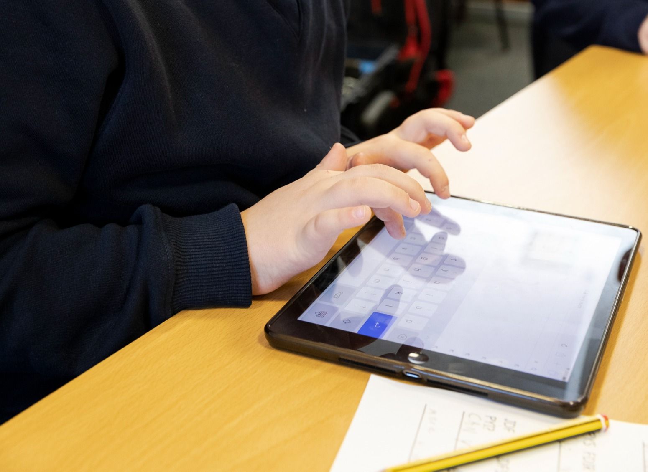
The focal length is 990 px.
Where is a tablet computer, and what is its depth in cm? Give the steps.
Position in the image: (470, 302)
Edges: (267, 322), (620, 296)
Size in pixels = √((620 − 267)² + (322 − 296)²) = 354 px
True size ≈ 18.5 cm
Distance from the camera = focal length × true size / size in pixels = 990 × 18.5 / 354 = 51.7 cm
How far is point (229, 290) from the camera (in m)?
0.547
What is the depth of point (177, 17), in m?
0.622
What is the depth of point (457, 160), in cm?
72.1
